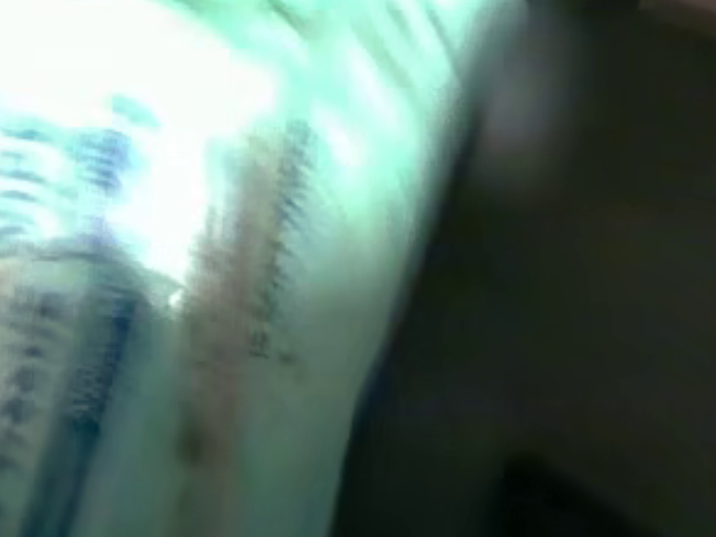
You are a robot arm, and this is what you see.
1. Distance from the spot at pixel [18, 25] to the spot at pixel [108, 467] in centimetres? Format: JSON
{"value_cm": 5.3}
2. how far between the spot at pixel [118, 203] and the spot at pixel [355, 218]
Give it in centimetres. Format: JSON
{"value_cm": 2.8}
3. Checking: how far is the spot at pixel [108, 467] from my camera right now in centimetres? Format: JSON
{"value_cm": 8.5}
4. How far off is the spot at pixel [18, 25] from whoever took this picture in centimetres? Format: JSON
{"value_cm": 8.9}
5. Camera distance of the spot at pixel [130, 211] in centimetres? Format: JSON
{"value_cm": 8.7}
6. Give me the range from the camera to the spot at pixel [118, 203]. Give it in centimetres. Format: JSON
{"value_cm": 8.7}
